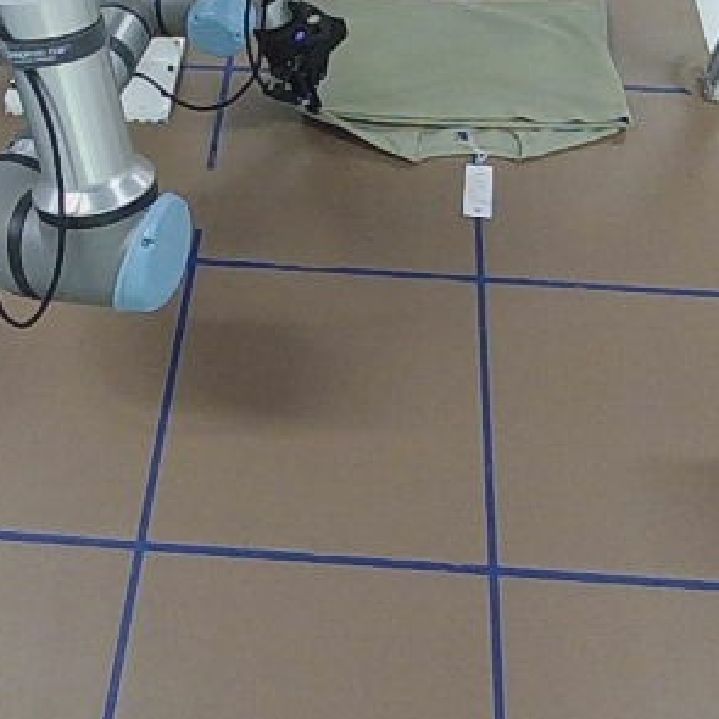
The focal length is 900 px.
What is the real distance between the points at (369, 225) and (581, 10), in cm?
59.3
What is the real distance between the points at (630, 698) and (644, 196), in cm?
70.3
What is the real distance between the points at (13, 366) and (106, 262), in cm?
39.4
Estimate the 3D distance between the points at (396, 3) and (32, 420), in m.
0.93
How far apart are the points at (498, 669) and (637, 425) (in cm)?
34.9
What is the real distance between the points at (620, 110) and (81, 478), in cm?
96.1
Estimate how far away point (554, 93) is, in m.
1.44
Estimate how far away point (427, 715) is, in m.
0.92
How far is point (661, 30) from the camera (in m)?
1.54
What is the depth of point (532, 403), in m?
1.12
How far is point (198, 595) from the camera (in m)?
0.99
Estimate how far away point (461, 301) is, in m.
1.22
